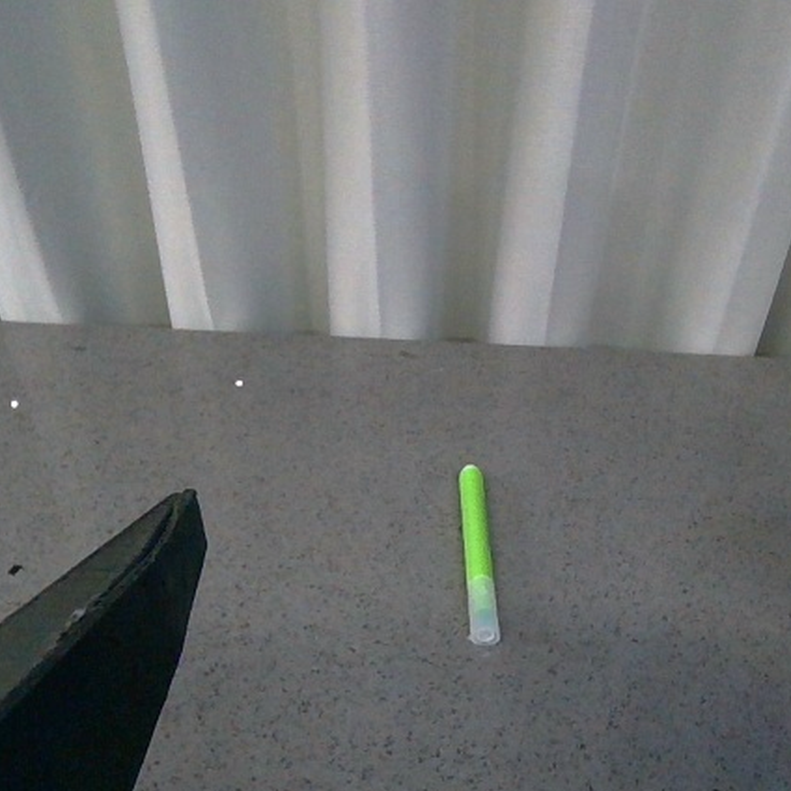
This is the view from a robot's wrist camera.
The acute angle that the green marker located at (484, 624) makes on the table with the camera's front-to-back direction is 0°.
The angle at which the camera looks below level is 34°.
